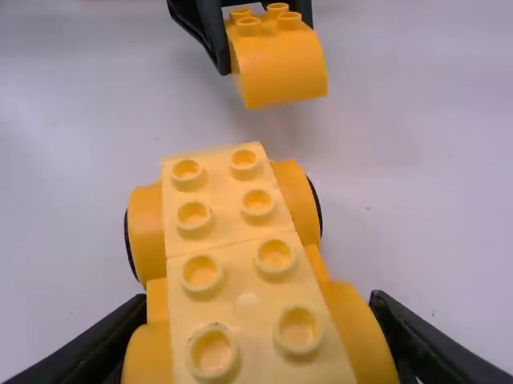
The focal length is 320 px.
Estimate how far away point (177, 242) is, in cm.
7.3
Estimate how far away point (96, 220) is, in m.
0.129
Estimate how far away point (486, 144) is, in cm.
15.2
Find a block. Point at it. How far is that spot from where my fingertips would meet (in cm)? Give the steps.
Where the fingertips would meet: pixel (259, 310), depth ≈ 9.5 cm
Block: pixel (252, 322), depth ≈ 6.1 cm
Forward = object depth - fingertip depth = 6.1 - 9.5 = -3.4 cm
Right of the fingertips ≈ -0.2 cm
Down from the fingertips ≈ -1.0 cm
Distance = sqrt(forward^2 + right^2 + down^2) = sqrt((-3.4)^2 + (-0.2)^2 + (-1.0)^2) = 3.5 cm
